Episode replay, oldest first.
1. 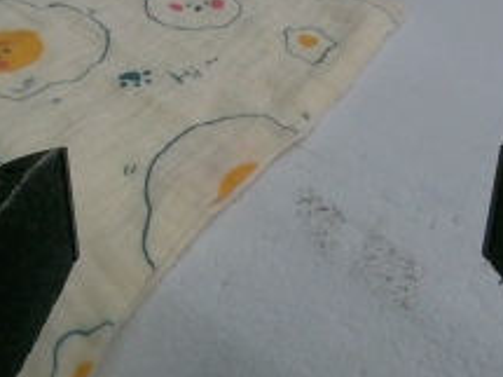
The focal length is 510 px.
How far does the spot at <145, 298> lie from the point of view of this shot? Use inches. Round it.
roughly 6 inches

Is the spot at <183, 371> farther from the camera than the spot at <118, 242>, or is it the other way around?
the spot at <118, 242>

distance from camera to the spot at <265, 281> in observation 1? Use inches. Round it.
roughly 7 inches

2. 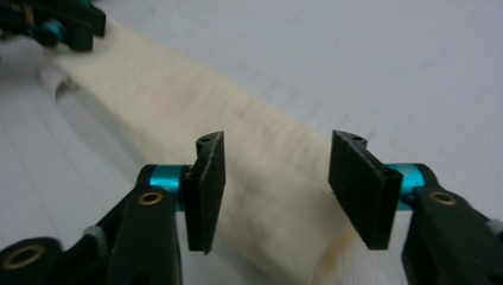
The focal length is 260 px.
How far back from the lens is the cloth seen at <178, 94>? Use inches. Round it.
roughly 7 inches

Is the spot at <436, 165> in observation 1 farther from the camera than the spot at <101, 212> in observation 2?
yes

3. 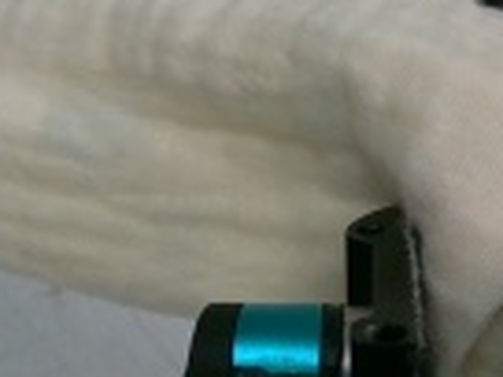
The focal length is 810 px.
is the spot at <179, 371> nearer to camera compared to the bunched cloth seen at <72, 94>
no

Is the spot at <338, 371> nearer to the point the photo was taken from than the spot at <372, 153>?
yes

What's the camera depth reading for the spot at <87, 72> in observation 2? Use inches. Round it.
roughly 8 inches

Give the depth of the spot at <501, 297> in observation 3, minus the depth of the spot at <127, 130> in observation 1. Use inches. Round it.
-4 inches

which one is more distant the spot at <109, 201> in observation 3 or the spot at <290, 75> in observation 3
the spot at <109, 201> in observation 3

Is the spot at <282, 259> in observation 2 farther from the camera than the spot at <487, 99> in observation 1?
no

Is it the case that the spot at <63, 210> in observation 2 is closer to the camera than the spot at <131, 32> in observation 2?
yes

